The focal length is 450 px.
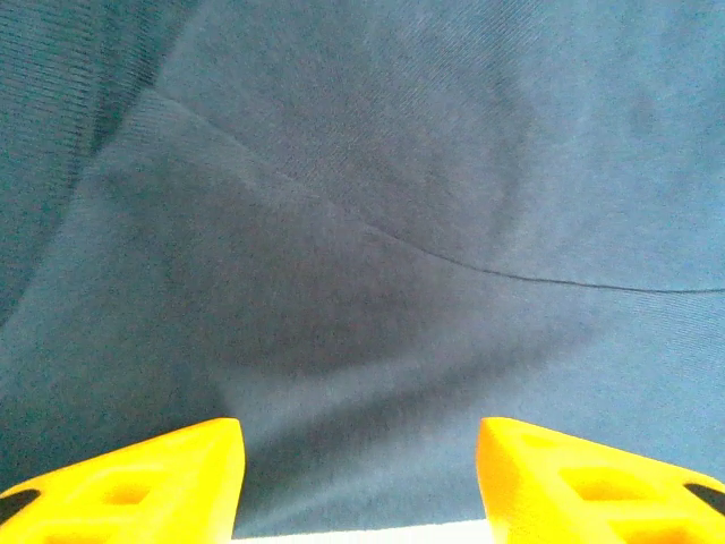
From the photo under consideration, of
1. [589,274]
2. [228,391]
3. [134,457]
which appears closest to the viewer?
[134,457]

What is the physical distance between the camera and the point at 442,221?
10.6cm

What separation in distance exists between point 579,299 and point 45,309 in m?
0.127

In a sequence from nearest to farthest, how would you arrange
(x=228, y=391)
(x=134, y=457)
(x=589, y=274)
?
1. (x=134, y=457)
2. (x=228, y=391)
3. (x=589, y=274)

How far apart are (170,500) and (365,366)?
55 mm

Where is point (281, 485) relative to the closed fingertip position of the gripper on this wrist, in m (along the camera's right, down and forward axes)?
(-0.019, 0.015, 0.013)

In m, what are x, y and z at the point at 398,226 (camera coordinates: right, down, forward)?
(0.010, -0.011, 0.103)

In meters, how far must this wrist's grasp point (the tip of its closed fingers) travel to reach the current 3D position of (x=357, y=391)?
0.016

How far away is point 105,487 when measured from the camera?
0.070m

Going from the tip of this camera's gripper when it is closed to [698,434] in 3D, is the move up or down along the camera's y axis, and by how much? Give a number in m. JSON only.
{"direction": "down", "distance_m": 0.021}

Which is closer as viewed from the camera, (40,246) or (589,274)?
(40,246)

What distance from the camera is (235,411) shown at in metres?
0.099

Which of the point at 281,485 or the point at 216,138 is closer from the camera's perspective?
the point at 216,138

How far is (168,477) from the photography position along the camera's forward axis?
6.7 centimetres

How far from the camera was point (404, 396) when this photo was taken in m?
0.112

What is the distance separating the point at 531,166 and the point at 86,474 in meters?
0.111

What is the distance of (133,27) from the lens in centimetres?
7.5

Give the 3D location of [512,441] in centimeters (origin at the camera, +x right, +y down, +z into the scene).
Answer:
(2.8, 3.0, 7.8)

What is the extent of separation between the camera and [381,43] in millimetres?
90

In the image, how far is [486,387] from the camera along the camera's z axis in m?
0.122

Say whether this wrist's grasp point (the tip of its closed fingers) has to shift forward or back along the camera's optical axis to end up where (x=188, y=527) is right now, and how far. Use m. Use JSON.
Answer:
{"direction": "back", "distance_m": 0.027}

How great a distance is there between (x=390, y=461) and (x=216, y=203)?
7.6 centimetres

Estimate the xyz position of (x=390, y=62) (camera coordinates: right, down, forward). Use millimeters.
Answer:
(7, -44, 92)

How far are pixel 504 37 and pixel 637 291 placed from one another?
8.1 cm

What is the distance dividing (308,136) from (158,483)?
0.222 ft

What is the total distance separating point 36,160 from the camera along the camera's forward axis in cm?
7.6

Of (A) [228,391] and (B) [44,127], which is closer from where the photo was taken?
(B) [44,127]
